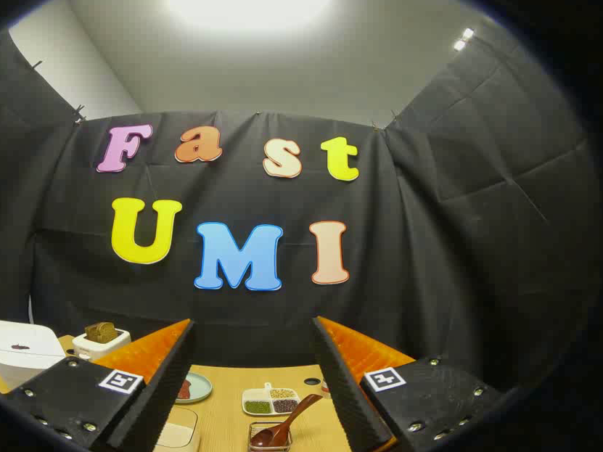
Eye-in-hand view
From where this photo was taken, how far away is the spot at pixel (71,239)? approximately 65.4 centimetres
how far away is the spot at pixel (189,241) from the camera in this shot approximately 86.5 centimetres
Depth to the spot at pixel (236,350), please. approximately 79.5 centimetres
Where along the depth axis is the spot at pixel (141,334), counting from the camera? approximately 69.4 centimetres
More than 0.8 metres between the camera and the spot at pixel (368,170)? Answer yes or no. yes
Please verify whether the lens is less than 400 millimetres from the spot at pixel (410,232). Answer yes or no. no
